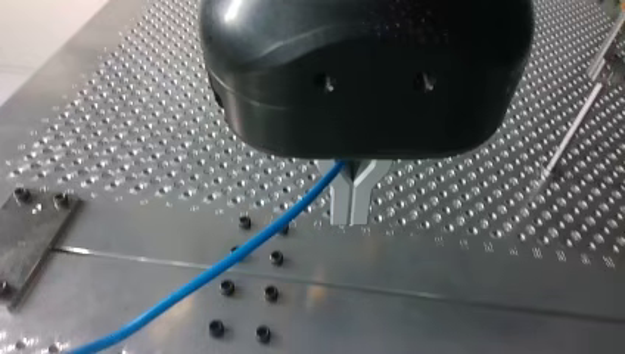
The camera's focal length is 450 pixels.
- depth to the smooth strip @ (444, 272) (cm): 34.1
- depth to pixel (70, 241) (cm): 32.6
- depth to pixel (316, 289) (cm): 31.8
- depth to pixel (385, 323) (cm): 30.4
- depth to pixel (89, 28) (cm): 54.9
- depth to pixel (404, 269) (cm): 33.9
